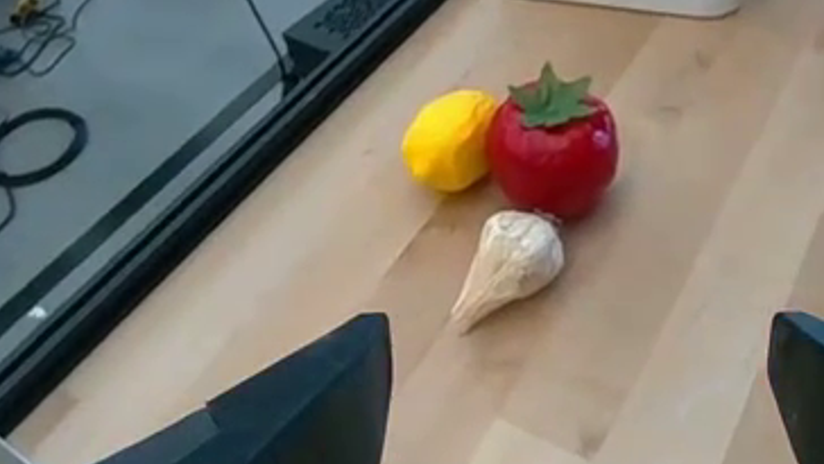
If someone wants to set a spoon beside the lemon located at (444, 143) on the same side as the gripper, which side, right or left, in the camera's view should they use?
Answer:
Right.
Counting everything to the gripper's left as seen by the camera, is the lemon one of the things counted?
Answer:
Yes.
